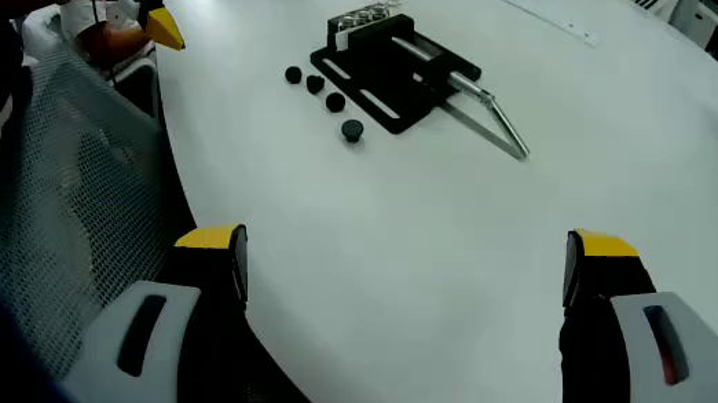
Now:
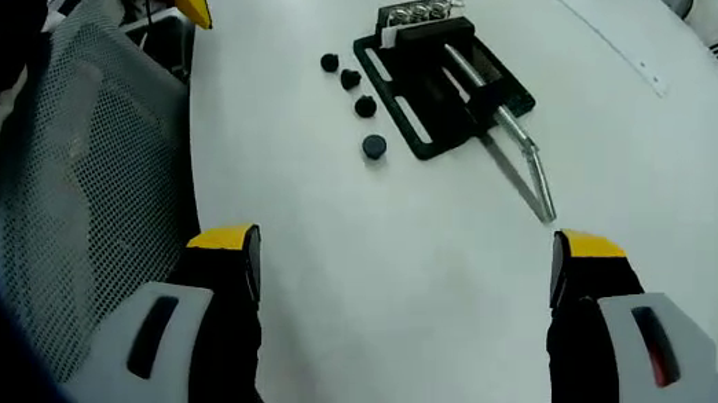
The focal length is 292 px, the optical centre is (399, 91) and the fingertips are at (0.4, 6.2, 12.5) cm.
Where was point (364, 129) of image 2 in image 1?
[338, 119]
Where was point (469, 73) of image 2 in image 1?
[417, 53]
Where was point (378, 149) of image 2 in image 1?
[357, 130]
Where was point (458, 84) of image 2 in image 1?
[411, 69]
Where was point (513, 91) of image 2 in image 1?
[460, 66]
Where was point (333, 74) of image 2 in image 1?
[298, 85]
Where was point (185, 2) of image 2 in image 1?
[158, 27]
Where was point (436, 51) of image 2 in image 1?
[387, 44]
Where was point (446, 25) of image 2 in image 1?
[389, 22]
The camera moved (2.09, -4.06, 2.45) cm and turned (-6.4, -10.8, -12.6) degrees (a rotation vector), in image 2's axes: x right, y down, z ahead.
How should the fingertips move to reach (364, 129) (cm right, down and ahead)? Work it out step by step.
In image 1: (338, 119)
Lens distortion: small
With the camera's turn undone = (338, 119) rotated by (6.4, 10.8, 12.6) degrees = (393, 79)
Parallax in y = 79 - 129 = -50 px
Pixels from centre = 79 - 91 = -12 px
Depth = (focal length * move down - pixels from centre * move ahead) / parallax = (292 * (-4.06) - (-12) * 2.45) / (-50) = (-1185.52 - (-29.4)) / (-50) = -1156.12 / (-50) = 23.1 cm
Right of the camera = (x - centre x) * depth / focal length = (364 - 399) * 23.1 / 292 = -2.8 cm
Down from the camera = (y - centre y) * depth / focal length = (129 - 91) * 23.1 / 292 = 3.0 cm
Offset = (right, down, depth) - fingertips = (-2.8, 3.0, 23.1) - (0.4, 6.2, 12.5) = (-3.2, -3.2, 10.6) cm
Between the fingers? no
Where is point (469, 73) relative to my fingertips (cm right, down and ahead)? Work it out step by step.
In image 1: (417, 53)
Lens distortion: small
With the camera's turn undone = (417, 53) rotated by (6.4, 10.8, 12.6) degrees = (486, 29)
Parallax in y = 29 - 73 = -44 px
Pixels from centre = 29 - 91 = -62 px
Depth = (focal length * move down - pixels from centre * move ahead) / parallax = (292 * (-4.06) - (-62) * 2.45) / (-44) = (-1185.52 - (-151.9)) / (-44) = -1033.62 / (-44) = 23.5 cm
Right of the camera = (x - centre x) * depth / focal length = (469 - 399) * 23.5 / 292 = 5.6 cm
Down from the camera = (y - centre y) * depth / focal length = (73 - 91) * 23.5 / 292 = -1.4 cm
Offset = (right, down, depth) - fingertips = (5.6, -1.4, 23.5) - (0.4, 6.2, 12.5) = (5.2, -7.6, 11.0) cm
Between the fingers? no
